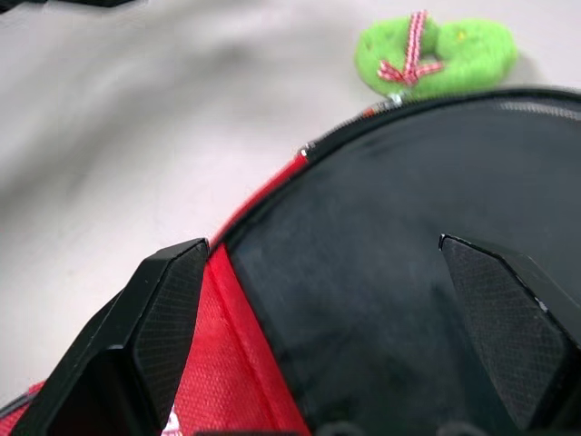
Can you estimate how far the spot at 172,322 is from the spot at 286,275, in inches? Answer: approx 2.9 inches
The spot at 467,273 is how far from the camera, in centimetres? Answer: Roughly 9.2 centimetres from the viewpoint.
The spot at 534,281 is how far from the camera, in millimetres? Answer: It's 69 millimetres away.
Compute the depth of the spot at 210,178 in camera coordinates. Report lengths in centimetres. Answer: Depth: 20.5 centimetres.
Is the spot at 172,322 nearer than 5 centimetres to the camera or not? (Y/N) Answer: N
